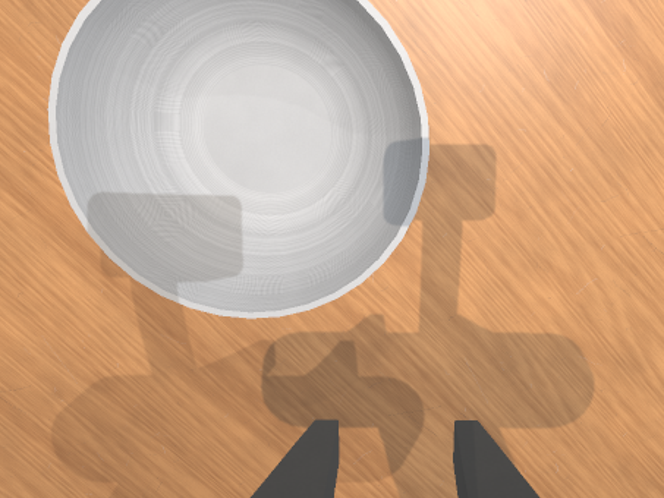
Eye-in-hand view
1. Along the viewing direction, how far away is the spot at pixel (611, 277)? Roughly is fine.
I'd estimate 12 inches.
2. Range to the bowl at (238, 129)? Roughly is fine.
Somewhere near 11 inches.
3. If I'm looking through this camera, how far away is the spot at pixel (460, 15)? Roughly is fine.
Close to 10 inches.
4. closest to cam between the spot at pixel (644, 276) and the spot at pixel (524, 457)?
The closer one is the spot at pixel (644, 276).
